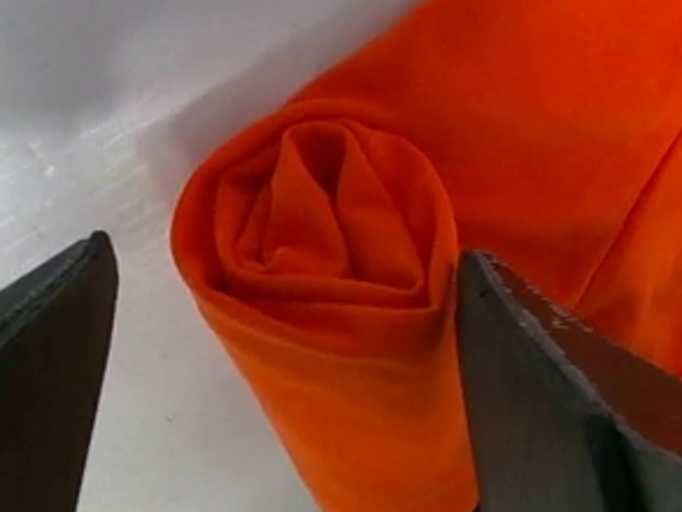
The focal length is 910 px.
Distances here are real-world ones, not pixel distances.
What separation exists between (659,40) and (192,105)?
0.334 ft

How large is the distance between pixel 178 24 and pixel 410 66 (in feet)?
0.15

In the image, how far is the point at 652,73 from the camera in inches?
7.78

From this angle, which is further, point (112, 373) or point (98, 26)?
point (112, 373)

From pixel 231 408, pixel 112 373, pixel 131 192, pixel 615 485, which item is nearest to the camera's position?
pixel 615 485

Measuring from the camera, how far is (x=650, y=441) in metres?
0.08

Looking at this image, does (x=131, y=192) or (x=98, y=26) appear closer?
(x=98, y=26)

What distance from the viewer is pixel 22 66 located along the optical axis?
0.15 metres

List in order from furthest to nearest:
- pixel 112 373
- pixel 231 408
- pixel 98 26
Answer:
pixel 231 408 → pixel 112 373 → pixel 98 26

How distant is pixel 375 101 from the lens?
18.0 centimetres

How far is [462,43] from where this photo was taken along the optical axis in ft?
0.59

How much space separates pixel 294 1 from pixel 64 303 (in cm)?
7.5

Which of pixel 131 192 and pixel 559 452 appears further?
pixel 131 192

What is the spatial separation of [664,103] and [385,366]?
8.9cm

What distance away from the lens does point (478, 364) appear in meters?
0.13

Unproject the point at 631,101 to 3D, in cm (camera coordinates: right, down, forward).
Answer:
(6.4, -3.4, 19.9)

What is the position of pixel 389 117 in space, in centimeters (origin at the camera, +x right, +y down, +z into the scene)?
(1.0, -2.8, 18.2)

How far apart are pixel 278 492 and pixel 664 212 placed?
12.2 centimetres

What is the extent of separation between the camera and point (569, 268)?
21.5cm

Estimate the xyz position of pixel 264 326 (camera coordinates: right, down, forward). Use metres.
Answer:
(-0.014, 0.012, 0.165)

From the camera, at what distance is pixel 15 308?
11.1 cm

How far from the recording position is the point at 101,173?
0.17 m

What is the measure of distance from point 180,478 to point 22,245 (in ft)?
0.27
